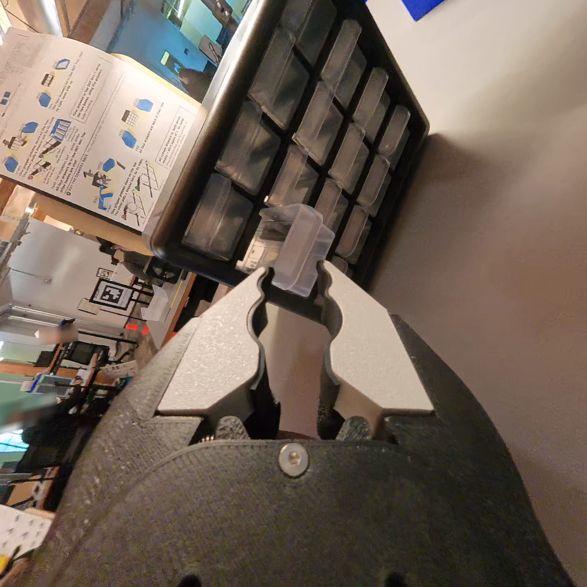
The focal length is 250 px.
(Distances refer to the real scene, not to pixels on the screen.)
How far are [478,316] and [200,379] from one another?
216 millimetres

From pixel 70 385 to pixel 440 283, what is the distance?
410.1 cm

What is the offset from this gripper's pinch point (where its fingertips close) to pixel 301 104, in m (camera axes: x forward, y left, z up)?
(0.055, -0.006, 0.143)

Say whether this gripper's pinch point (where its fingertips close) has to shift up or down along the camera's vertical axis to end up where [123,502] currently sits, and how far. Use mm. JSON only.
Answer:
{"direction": "down", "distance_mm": 54}

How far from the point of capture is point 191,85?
225.2 cm

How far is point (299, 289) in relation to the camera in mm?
156

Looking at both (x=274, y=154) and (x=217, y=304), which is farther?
(x=274, y=154)

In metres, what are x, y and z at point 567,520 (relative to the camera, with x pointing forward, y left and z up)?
(0.135, -0.150, -0.124)

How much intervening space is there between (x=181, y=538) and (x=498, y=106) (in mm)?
378

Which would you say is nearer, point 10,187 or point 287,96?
point 287,96

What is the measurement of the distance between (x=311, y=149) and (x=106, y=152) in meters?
0.463

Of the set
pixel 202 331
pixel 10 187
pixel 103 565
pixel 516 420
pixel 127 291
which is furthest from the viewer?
pixel 10 187

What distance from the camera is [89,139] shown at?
17.92 inches

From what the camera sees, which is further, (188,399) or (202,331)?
(202,331)

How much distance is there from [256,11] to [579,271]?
0.920 feet

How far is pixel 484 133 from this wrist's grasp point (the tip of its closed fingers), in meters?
0.257

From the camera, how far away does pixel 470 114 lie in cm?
26.6

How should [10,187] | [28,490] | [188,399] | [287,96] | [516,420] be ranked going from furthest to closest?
[10,187]
[28,490]
[287,96]
[516,420]
[188,399]

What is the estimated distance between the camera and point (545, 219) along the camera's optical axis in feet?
0.615

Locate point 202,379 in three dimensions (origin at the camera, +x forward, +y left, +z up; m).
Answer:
(0.071, 0.026, -0.025)

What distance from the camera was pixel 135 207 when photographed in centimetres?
49.1

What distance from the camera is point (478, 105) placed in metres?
0.262

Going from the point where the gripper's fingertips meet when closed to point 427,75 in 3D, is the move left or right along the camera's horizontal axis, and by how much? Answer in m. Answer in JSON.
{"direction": "right", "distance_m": 0.182}

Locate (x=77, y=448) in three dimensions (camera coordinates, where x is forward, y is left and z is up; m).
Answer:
(2.905, 2.544, -1.834)

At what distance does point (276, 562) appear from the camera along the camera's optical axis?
3.8 cm

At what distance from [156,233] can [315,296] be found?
148 mm

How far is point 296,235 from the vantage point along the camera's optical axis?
0.481ft
